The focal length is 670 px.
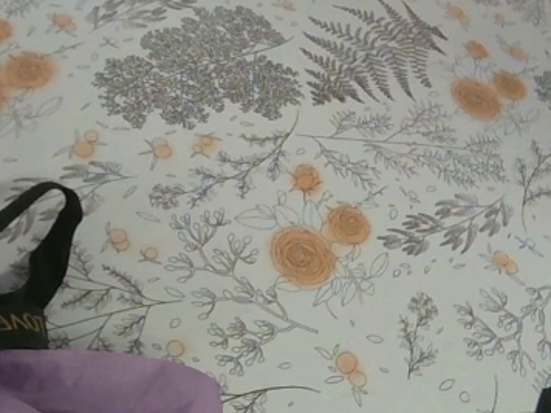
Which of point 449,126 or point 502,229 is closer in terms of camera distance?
point 502,229

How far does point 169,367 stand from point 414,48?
1.148 ft

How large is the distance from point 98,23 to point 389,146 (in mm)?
215

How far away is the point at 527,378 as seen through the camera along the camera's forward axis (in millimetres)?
401

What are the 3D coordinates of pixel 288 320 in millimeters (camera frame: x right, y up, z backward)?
(6, -62, -371)

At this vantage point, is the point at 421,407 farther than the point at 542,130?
No

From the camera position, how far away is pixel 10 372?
10.34 inches

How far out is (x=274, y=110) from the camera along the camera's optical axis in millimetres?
450

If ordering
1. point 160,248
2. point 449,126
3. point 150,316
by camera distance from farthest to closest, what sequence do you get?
point 449,126 > point 160,248 > point 150,316

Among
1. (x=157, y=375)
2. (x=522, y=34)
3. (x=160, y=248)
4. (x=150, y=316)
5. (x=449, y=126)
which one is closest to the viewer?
(x=157, y=375)

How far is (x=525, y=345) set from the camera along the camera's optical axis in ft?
1.35

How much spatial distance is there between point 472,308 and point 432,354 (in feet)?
0.15

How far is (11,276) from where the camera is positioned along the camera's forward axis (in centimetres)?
33.2

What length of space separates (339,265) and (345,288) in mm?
15

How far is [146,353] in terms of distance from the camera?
33.5 centimetres

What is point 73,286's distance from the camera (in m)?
0.34

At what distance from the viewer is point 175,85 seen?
1.424 feet

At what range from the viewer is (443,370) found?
1.265 feet

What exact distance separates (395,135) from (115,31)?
8.09 inches

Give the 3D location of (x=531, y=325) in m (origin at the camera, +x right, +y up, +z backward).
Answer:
(0.153, -0.071, -0.422)

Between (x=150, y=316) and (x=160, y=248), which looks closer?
(x=150, y=316)

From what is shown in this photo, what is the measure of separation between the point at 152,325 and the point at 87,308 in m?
0.03

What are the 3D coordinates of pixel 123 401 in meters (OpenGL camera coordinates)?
(-0.062, -0.079, -0.271)
